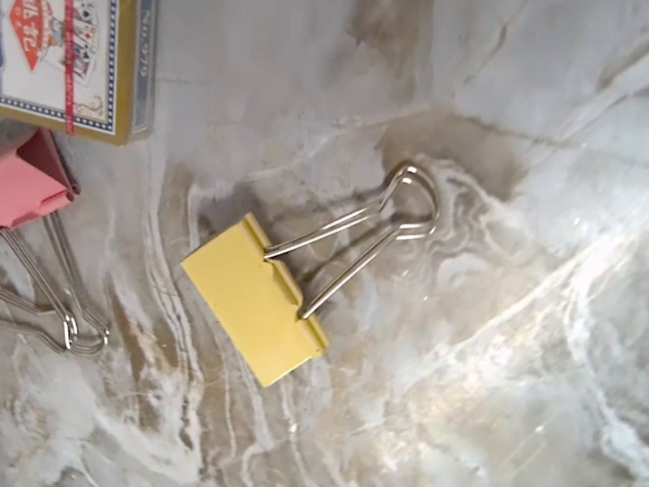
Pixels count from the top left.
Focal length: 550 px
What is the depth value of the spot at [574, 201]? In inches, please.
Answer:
Roughly 6.6 in.
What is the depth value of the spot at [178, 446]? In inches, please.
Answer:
Roughly 9.1 in.
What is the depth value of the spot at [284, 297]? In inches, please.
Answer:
Roughly 7.1 in.
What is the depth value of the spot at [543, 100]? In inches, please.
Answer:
Roughly 6.3 in.
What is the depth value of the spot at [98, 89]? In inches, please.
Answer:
Roughly 6.5 in.
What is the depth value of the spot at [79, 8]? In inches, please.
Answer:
Roughly 6.3 in.
